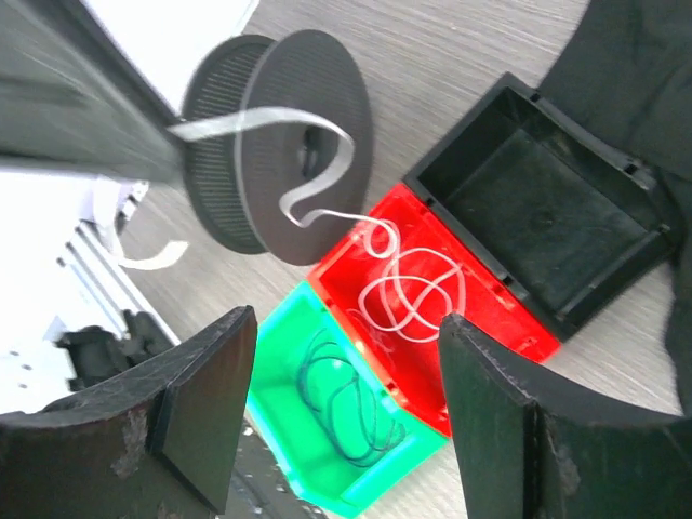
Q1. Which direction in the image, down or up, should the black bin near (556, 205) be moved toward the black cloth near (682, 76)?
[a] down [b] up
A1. [b]

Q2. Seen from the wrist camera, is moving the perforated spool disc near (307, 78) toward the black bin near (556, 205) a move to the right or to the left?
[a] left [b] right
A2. [b]

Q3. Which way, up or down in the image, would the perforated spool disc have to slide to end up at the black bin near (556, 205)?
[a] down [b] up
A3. [a]

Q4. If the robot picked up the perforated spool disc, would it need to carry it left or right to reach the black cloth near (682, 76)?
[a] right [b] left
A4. [a]

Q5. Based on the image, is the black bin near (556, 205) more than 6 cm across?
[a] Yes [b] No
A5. [a]

